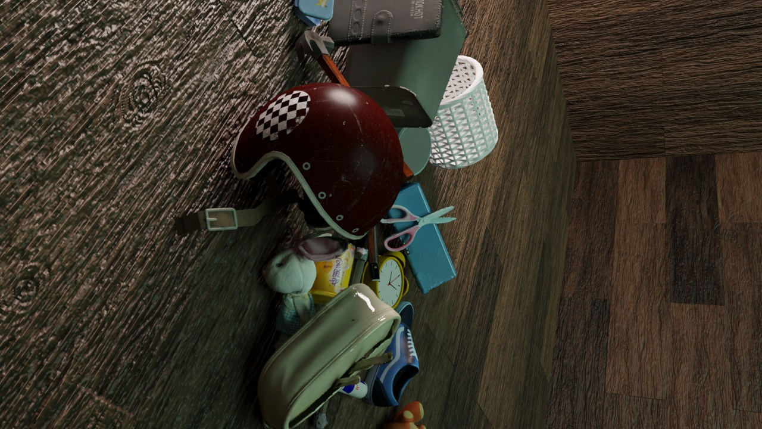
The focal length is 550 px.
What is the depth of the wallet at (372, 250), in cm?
105.1
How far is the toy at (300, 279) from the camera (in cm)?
84.0
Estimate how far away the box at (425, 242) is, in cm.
120.5
